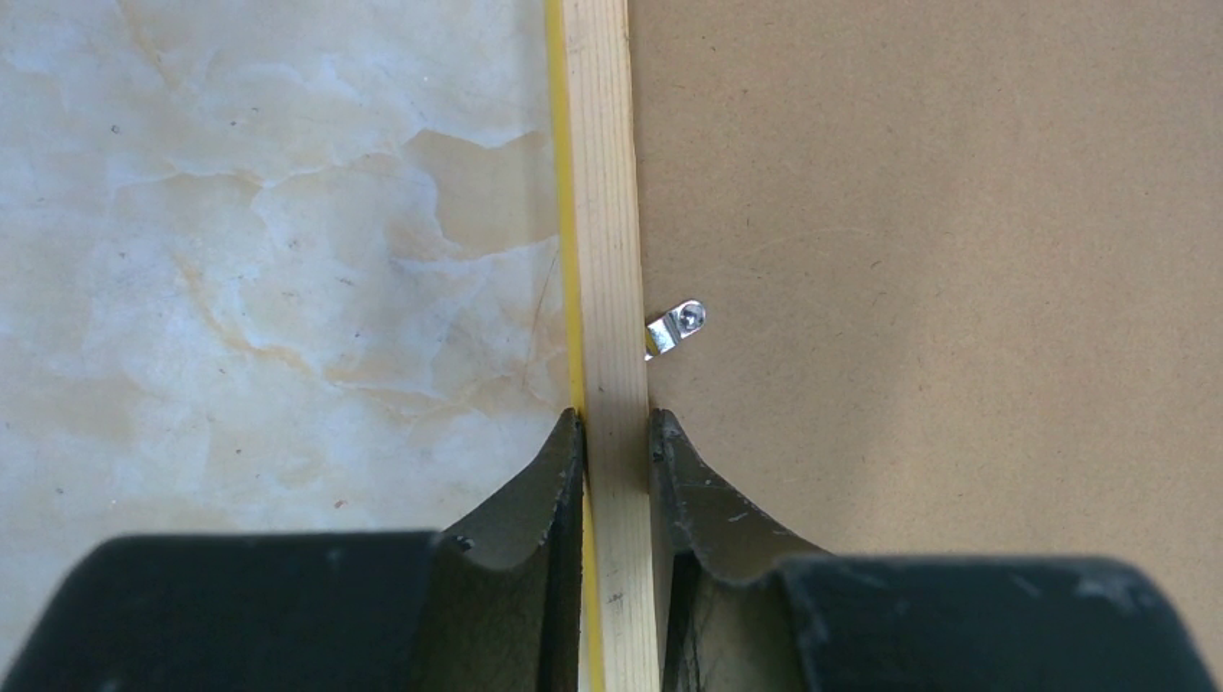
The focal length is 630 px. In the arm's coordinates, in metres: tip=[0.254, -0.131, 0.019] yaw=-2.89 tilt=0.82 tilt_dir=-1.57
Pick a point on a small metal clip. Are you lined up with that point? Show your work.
Small metal clip: at (672, 327)
Spot straight below the gripper: (621, 426)
Error right in the picture ≈ 0.015 m
Error up in the picture ≈ 0.023 m
Picture right, in the arm's axes = (cos(yaw), sin(yaw)) = (cos(-2.89), sin(-2.89)) = (-0.969, -0.249)
Picture up, in the arm's axes = (-sin(yaw), cos(yaw)) = (0.249, -0.969)
Move = error right × picture right + error up × picture up = 0.015 × (-0.969, -0.249) + 0.023 × (0.249, -0.969) = (-0.009, -0.026) m
Target = tip + move = (0.254, -0.131) + (-0.009, -0.026) = (0.245, -0.157) m
Distance to move = √((-0.009)² + (-0.026)²) = 0.028 m
Lined up (within 0.02 m)? 0.028 ≥ 0.02, so no
